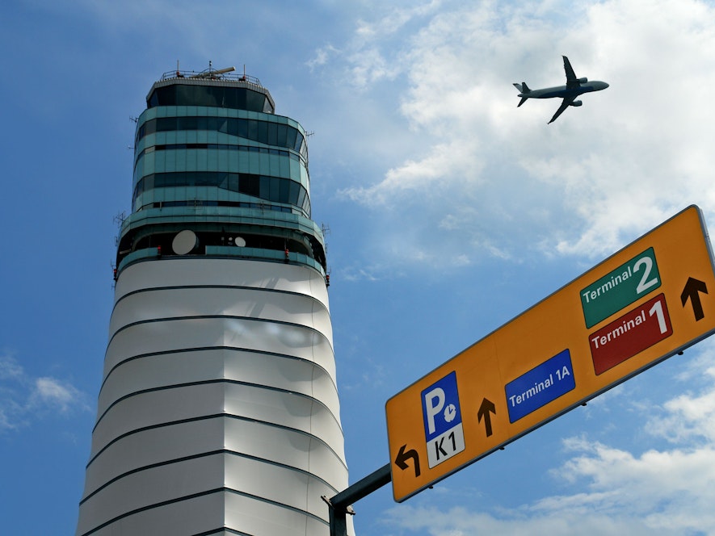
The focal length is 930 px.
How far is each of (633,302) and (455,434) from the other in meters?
3.71

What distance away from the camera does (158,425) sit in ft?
226

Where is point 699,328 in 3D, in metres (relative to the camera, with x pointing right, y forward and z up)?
(4.39, 11.95, -0.77)

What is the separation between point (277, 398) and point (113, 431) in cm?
1270

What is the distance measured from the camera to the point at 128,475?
67441 mm

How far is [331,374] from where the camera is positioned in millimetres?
77486

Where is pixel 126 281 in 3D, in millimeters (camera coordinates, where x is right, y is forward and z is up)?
(-19653, 78669, -1134)

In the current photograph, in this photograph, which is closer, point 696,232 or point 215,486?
point 696,232

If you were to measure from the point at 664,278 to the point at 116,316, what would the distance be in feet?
227

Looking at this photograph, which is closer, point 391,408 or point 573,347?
point 573,347

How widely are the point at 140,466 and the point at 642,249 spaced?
2350 inches

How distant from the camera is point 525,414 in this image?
14.0 meters

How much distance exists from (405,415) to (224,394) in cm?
5540

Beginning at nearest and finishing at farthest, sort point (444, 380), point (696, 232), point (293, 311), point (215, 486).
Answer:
point (696, 232) < point (444, 380) < point (215, 486) < point (293, 311)

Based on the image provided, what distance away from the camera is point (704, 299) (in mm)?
11987

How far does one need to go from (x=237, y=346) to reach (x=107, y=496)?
1477 cm

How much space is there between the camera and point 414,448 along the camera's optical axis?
1546 centimetres

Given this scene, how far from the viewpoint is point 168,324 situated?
7389cm

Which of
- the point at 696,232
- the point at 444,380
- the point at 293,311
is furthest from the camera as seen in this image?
the point at 293,311

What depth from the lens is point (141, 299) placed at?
76.2 metres

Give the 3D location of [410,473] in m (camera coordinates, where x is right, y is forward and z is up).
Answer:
(0.88, 15.33, -3.40)

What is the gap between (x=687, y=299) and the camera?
12212mm
